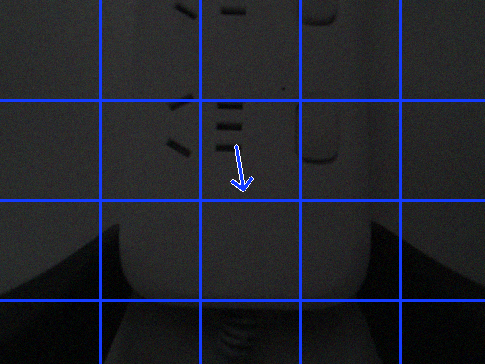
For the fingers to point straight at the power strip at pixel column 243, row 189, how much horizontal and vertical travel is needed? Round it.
0 cm to the left and 3 cm up
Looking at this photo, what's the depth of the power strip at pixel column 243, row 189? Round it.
10 cm
